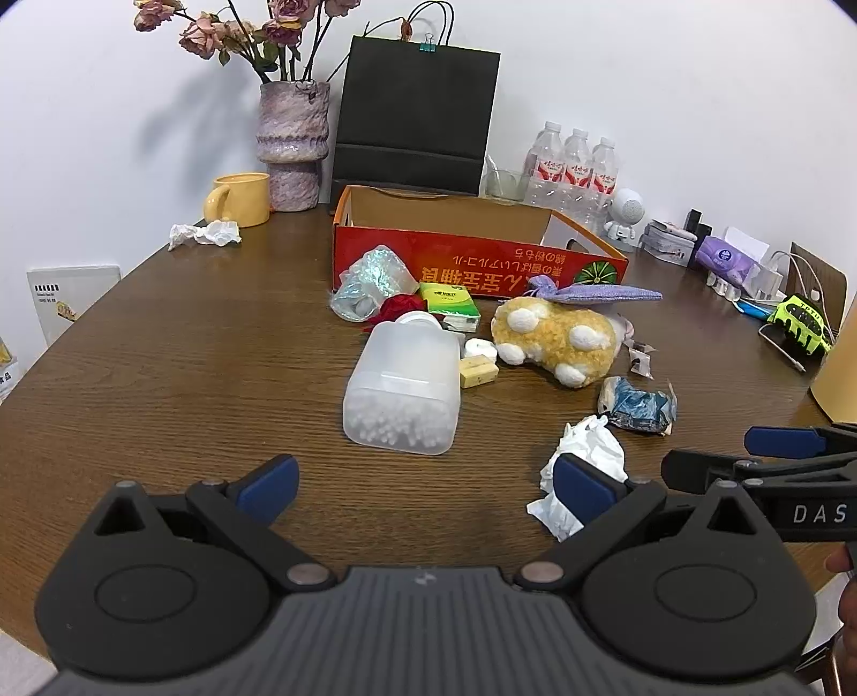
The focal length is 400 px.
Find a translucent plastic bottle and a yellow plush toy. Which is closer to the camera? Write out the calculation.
Translucent plastic bottle: at (405, 386), depth ≈ 22.2 cm
Yellow plush toy: at (557, 337), depth ≈ 29.7 cm
Compare the depths: 22.2 < 29.7
Closer to the camera: translucent plastic bottle
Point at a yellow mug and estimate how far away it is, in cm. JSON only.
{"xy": [238, 197], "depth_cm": 53.6}
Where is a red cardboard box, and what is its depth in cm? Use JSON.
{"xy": [472, 264], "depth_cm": 39.9}
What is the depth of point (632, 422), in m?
0.274
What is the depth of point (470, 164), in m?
0.631
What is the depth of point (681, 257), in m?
0.783
